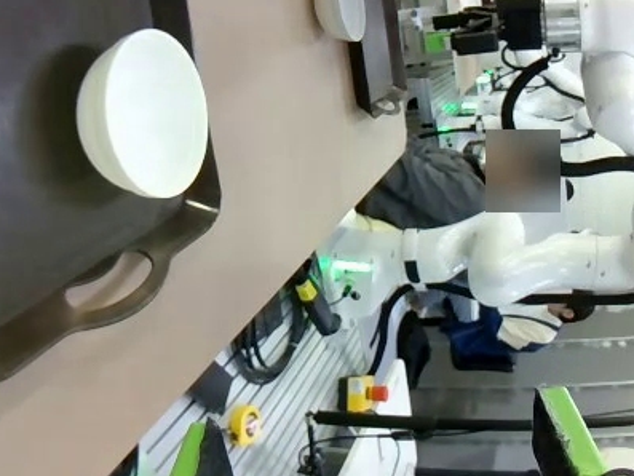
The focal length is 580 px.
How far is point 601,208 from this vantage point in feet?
13.384

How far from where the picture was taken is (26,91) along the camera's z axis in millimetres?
319

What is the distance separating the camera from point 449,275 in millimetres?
1118

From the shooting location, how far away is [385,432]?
127.8 centimetres

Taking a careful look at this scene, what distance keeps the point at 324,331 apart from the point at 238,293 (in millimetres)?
517

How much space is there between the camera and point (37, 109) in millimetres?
329

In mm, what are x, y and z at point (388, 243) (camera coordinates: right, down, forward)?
(142, 12, 1145)

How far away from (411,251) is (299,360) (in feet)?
0.999

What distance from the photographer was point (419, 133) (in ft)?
8.905

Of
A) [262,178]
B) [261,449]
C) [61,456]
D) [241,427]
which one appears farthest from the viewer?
[261,449]

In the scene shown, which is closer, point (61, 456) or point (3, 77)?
point (3, 77)

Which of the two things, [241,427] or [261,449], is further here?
[261,449]

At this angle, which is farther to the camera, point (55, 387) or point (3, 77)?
point (55, 387)

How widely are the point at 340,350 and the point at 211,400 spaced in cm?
52.0

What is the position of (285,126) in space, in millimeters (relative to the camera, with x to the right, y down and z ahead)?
(-39, -132, 682)

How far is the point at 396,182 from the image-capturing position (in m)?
1.861

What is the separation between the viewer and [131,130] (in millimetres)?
341

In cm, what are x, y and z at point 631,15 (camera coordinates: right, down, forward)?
(42.5, -29.7, 66.2)

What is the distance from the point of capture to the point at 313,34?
76.7cm

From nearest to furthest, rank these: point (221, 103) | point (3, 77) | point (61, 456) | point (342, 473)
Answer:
1. point (3, 77)
2. point (61, 456)
3. point (221, 103)
4. point (342, 473)

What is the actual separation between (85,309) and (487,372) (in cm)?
386.8

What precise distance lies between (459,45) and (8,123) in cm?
59.0

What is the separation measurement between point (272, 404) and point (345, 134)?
458 mm
